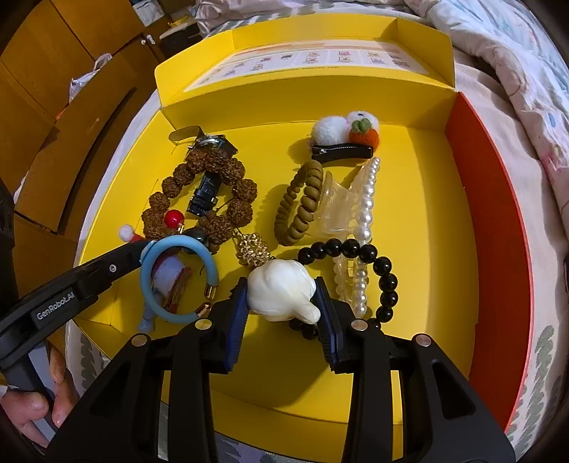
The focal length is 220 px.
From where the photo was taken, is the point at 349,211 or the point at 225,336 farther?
the point at 349,211

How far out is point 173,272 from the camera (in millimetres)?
136

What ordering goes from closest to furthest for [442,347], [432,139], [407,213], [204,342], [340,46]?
[204,342] < [442,347] < [407,213] < [432,139] < [340,46]

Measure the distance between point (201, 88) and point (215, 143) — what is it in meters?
0.104

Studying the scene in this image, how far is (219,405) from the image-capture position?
0.100m

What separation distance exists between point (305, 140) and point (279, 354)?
0.576 feet

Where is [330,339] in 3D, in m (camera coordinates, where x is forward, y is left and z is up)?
(0.072, -0.018, -0.041)

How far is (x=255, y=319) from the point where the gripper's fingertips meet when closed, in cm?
2.8

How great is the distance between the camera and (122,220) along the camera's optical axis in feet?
0.620

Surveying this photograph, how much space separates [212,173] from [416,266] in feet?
0.552

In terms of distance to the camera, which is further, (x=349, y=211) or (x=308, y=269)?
(x=308, y=269)

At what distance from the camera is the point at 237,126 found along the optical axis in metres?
0.226

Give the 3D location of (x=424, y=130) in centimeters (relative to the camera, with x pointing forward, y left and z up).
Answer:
(16.7, -14.1, 9.6)

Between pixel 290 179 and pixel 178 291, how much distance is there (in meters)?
0.123

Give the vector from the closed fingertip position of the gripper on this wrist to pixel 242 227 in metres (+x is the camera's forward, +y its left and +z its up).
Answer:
(0.032, 0.029, 0.038)

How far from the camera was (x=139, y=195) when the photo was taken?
0.683 feet

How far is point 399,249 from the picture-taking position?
0.422 feet

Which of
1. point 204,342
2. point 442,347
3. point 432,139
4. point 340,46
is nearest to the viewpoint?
point 204,342

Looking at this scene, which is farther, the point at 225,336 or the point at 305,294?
the point at 305,294

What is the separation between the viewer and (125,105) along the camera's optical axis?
740 mm

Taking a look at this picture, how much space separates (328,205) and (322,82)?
12.9cm

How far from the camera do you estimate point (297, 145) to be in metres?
0.190

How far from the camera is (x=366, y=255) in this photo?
100mm

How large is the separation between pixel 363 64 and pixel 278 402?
0.286 meters

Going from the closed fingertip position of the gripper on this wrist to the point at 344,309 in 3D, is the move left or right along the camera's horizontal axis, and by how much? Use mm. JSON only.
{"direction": "right", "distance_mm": 27}

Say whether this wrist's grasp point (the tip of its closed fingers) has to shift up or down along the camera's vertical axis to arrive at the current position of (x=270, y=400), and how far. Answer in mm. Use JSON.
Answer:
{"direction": "down", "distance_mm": 71}

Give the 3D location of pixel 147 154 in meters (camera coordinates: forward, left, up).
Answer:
(0.209, 0.154, 0.087)
